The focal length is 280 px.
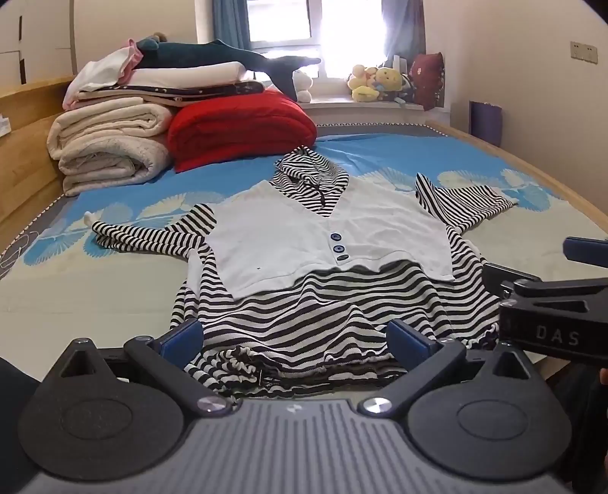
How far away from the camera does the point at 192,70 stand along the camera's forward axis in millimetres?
924

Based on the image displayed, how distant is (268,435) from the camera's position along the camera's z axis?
0.051m

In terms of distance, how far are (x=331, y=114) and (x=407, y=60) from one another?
3.009 feet

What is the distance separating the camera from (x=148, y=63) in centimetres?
91.5

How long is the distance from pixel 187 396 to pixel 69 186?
1384 mm

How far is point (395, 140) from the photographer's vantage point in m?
1.191

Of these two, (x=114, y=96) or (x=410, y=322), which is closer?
(x=410, y=322)

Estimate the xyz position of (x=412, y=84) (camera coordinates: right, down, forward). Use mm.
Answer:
(738, -1105, 1488)

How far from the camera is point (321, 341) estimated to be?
0.330m

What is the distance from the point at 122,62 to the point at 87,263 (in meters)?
0.900

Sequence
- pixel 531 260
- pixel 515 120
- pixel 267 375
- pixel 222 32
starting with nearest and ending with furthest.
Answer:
pixel 267 375 → pixel 531 260 → pixel 515 120 → pixel 222 32

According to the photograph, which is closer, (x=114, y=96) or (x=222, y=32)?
(x=114, y=96)

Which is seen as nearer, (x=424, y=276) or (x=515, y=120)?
(x=424, y=276)

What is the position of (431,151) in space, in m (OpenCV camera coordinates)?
(0.563, -0.437, 1.054)

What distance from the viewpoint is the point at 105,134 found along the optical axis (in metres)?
0.868

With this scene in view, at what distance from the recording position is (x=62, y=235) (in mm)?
670

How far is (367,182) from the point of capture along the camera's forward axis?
0.736m

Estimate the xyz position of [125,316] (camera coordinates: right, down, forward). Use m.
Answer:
(-0.291, 0.104, 0.402)

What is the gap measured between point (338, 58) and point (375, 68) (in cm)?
73.1

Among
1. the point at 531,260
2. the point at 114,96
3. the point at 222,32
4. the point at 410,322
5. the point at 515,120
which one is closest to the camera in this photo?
the point at 410,322

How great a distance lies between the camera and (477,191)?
0.693 meters

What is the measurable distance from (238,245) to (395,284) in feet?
0.960

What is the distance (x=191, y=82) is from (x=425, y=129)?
128.1cm
